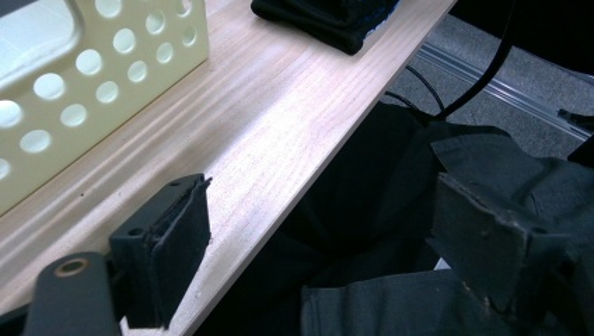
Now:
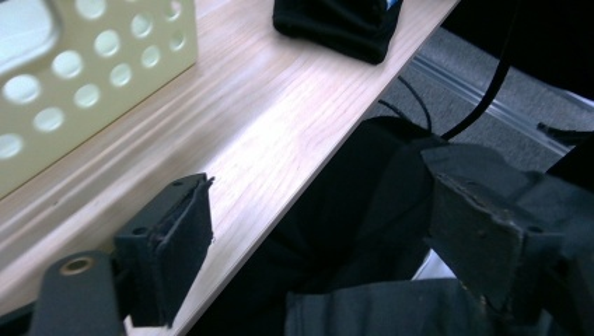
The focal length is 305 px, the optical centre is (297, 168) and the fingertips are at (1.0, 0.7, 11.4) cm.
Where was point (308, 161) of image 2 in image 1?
[320, 149]
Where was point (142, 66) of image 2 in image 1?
[157, 62]
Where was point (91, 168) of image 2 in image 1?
[114, 161]
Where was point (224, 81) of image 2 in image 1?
[236, 75]
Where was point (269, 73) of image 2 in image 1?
[278, 66]
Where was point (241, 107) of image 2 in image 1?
[252, 98]
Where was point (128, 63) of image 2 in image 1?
[144, 60]
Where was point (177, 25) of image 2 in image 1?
[188, 22]
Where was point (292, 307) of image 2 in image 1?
[307, 300]
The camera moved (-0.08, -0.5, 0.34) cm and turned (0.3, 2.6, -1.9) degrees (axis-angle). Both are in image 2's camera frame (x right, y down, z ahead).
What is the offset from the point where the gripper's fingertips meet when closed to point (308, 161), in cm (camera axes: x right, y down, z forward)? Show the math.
In image 1: (320, 149)
Lens distortion: small
With the camera's turn undone = (320, 149) rotated by (-0.3, -2.6, 1.9) degrees = (307, 151)
Parallax in y = 151 − 161 = -10 px
Pixels from centre = 151 − 168 = -17 px
Depth = (focal length × move down − pixels from centre × move ahead) ÷ parallax = (305 × (-0.5) − (-17) × 0.34) ÷ (-10) = (-152.5 − (-5.78)) ÷ (-10) = -146.72 ÷ (-10) = 14.7 cm
Right of the camera = (x − centre x) × depth ÷ focal length = (308 − 297) × 14.7 ÷ 305 = 0.5 cm
Down from the camera = (y − centre y) × depth ÷ focal length = (161 − 168) × 14.7 ÷ 305 = -0.3 cm
Offset = (right, down, depth) − fingertips = (0.5, -0.3, 14.7) − (1.0, 0.7, 11.4) = (-0.5, -1.0, 3.3) cm
Between the fingers? no
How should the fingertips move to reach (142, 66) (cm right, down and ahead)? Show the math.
In image 1: (157, 62)
Lens distortion: small
With the camera's turn undone = (157, 62) rotated by (-0.3, -2.6, 1.9) degrees = (144, 57)
Parallax in y = 57 − 66 = -9 px, too small to triangulate
Depth by eye ≈ 12.7 cm
Right of the camera = (x − centre x) × depth ÷ focal length = (142 − 297) × 12.7 ÷ 305 = -6.5 cm
Down from the camera = (y − centre y) × depth ÷ focal length = (66 − 168) × 12.7 ÷ 305 = -4.2 cm
Offset = (right, down, depth) − fingertips = (-6.5, -4.2, 12.7) − (1.0, 0.7, 11.4) = (-7.5, -4.9, 1.3) cm
Between the fingers? no
